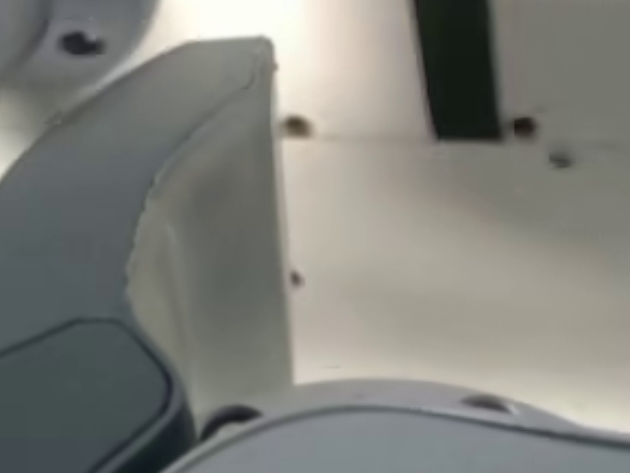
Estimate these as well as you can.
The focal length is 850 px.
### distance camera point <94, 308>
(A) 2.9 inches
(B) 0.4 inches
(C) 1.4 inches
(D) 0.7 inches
(A)

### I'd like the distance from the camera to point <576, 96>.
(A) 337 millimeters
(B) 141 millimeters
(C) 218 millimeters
(C)

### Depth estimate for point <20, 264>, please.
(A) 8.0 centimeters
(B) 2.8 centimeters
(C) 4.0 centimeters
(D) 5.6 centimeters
(A)

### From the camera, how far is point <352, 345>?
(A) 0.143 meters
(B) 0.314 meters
(B)

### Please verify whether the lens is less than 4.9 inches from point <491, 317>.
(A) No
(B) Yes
(A)

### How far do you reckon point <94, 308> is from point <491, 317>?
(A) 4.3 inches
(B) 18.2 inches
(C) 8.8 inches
(C)

